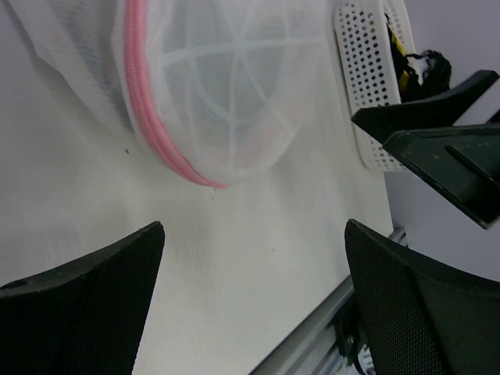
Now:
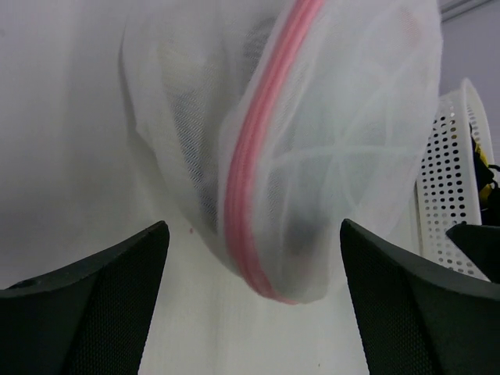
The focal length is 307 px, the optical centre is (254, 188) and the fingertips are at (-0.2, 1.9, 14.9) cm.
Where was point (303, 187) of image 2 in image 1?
[208, 82]
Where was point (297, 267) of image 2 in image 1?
[218, 153]
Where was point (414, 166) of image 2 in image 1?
[317, 54]
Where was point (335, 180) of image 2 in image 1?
[242, 76]
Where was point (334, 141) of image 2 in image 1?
[233, 37]
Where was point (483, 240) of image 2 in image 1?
[379, 119]
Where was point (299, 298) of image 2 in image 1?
[227, 180]
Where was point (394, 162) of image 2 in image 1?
[299, 53]
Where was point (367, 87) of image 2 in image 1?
out of view
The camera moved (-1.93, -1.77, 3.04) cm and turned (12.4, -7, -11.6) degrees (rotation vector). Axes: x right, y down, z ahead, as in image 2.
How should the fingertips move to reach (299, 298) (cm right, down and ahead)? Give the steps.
In image 1: (227, 180)
Lens distortion: small
With the camera's turn undone = (227, 180) rotated by (-12.4, 7, 11.6) degrees = (260, 245)
Parallax in y = 245 - 298 = -53 px
Pixels from centre = 245 - 188 = 57 px
Depth = (focal length * move down - pixels from centre * move ahead) / parallax = (307 * (-1.77) - 57 * 3.04) / (-53) = (-543.39 - 173.28) / (-53) = -716.67 / (-53) = 13.5 cm
Right of the camera = (x - centre x) * depth / focal length = (299 - 254) * 13.5 / 307 = 2.0 cm
Down from the camera = (y - centre y) * depth / focal length = (298 - 188) * 13.5 / 307 = 4.8 cm
Offset = (right, down, depth) - fingertips = (2.0, 4.8, 13.5) - (-0.2, 1.9, 14.9) = (2.2, 2.9, -1.4) cm
Between the fingers? maybe
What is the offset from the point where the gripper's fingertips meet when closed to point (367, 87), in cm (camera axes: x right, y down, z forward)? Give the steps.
In image 1: out of view, so can't triangulate
Estimated depth ~ 14.9 cm
Right of the camera = (x - centre x) * depth / focal length = (367 - 254) * 14.9 / 307 = 5.5 cm
Down from the camera = (y - centre y) * depth / focal length = (87 - 188) * 14.9 / 307 = -4.9 cm
Offset = (right, down, depth) - fingertips = (5.5, -4.9, 14.9) - (-0.2, 1.9, 14.9) = (5.7, -6.8, 0.0) cm
Between the fingers? no
